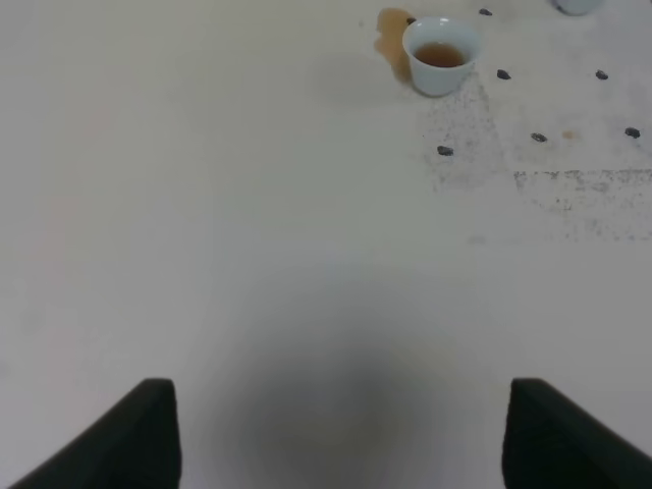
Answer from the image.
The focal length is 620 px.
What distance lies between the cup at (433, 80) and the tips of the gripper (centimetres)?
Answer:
about 37.3 cm
